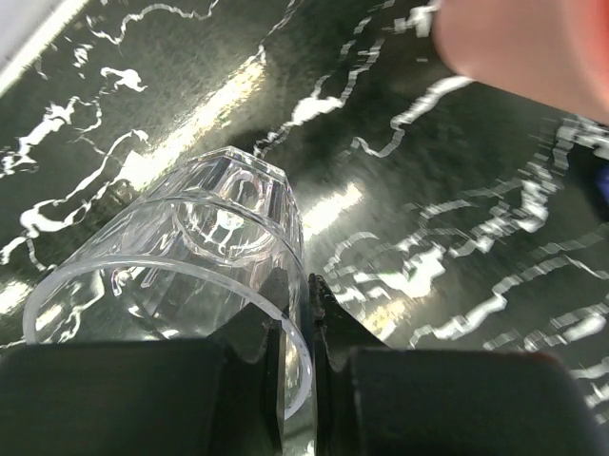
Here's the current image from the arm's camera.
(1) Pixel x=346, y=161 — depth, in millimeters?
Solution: 214 millimeters
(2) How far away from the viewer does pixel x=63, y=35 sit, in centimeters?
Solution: 19.1 centimeters
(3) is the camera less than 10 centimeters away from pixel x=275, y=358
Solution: yes
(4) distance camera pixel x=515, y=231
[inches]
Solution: 9.0 inches
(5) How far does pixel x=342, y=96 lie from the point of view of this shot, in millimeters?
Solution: 200 millimeters
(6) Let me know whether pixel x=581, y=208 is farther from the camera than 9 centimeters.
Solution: yes
